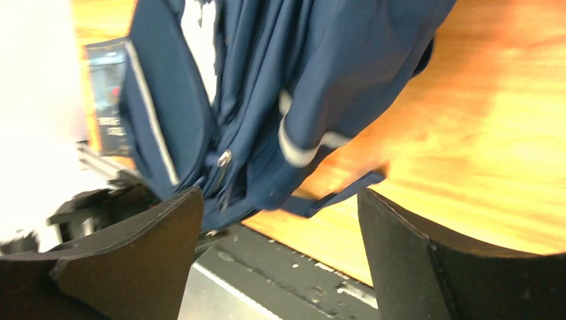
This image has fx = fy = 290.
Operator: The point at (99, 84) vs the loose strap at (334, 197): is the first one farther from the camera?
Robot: yes
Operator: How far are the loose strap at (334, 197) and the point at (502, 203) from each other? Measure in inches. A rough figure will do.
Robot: I'd say 6in.
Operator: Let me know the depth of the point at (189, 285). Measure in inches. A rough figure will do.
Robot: Its depth is about 21in.
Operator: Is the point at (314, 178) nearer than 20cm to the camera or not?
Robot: no
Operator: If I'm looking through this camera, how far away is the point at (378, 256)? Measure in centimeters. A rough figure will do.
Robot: Roughly 11cm from the viewpoint.
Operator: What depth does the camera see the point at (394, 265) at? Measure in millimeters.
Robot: The point at (394, 265) sits about 98mm away.
